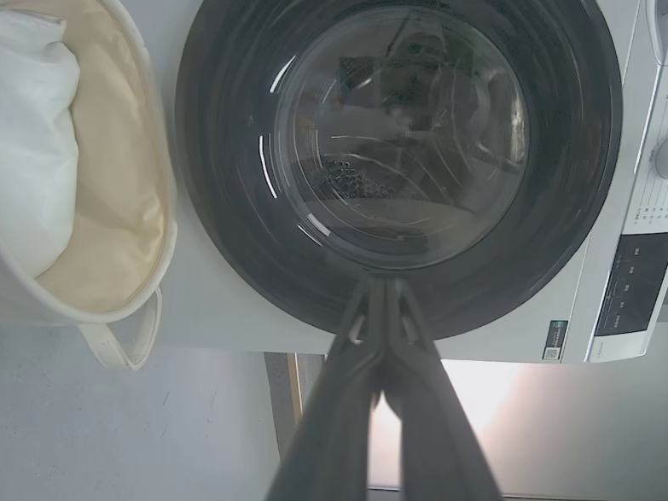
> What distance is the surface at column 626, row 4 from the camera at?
Roughly 35.4 cm from the viewpoint.
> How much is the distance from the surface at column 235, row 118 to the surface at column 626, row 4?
Around 41.2 cm.
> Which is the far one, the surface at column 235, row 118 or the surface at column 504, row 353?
The surface at column 504, row 353 is deeper.
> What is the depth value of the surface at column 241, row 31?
43.4 cm from the camera.
